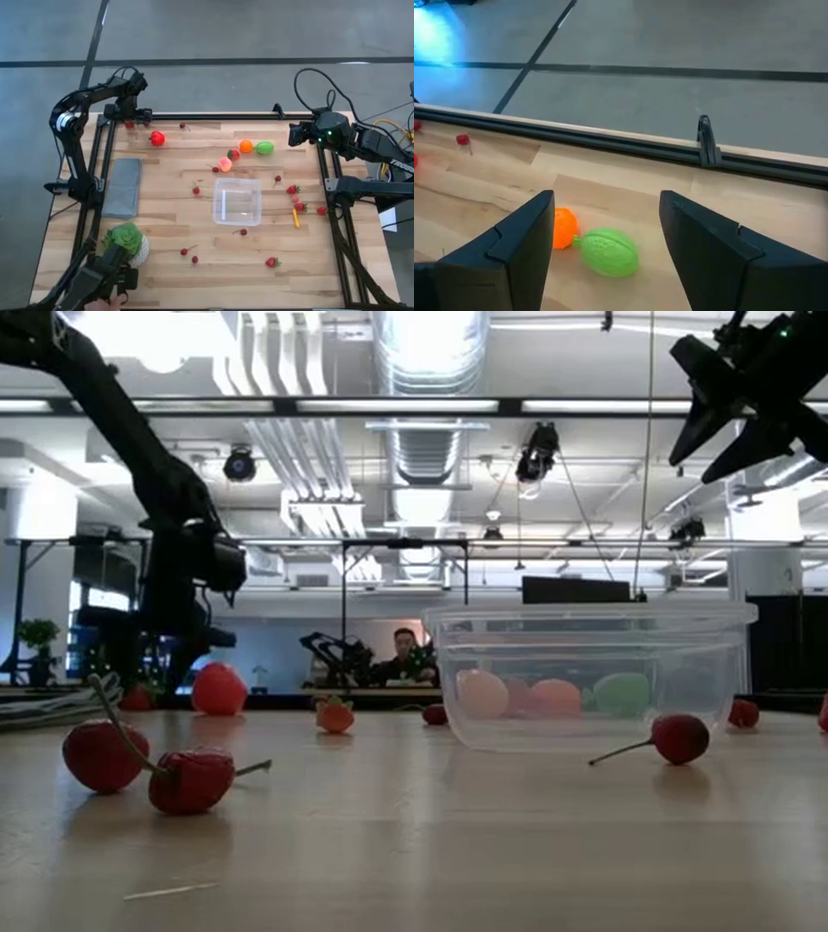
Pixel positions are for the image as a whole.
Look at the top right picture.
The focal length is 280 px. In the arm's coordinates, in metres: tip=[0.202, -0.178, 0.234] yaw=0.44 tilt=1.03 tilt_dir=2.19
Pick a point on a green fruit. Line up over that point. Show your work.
Green fruit: pixel (609, 251)
Spot straight below the gripper: (663, 306)
Offset right in the image ≈ -0.048 m
Offset up in the image ≈ 0.049 m
Image right, in the arm's axes = (cos(yaw), sin(yaw)) = (cos(0.44), sin(0.44)) = (0.905, 0.426)
Image up, in the arm's axes = (-sin(yaw), cos(yaw)) = (-0.426, 0.905)
Move = offset right × image right + offset up × image up = -0.048 × (0.905, 0.426) + 0.049 × (-0.426, 0.905) = (-0.064, 0.024) m
New position = tip + move = (0.202, -0.178) + (-0.064, 0.024) = (0.138, -0.154) m
Length of the move = √((-0.064)² + 0.024²) = 0.068 m
Lined up to begin with (within 0.02 m)? 0.068 ≥ 0.02, so no
